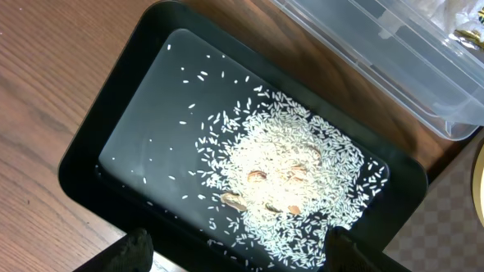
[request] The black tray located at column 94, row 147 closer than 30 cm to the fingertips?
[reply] yes
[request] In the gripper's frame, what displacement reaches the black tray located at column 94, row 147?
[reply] It's 13.2 cm to the left, 3.7 cm down and 15.1 cm forward in the gripper's frame.
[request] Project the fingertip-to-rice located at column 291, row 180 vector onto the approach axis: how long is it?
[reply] The rice located at column 291, row 180 is 14.6 cm ahead.
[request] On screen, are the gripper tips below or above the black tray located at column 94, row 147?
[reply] The gripper tips appear below the black tray located at column 94, row 147 in the picture.
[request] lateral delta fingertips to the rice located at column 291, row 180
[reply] 5.4 cm to the right, approximately.
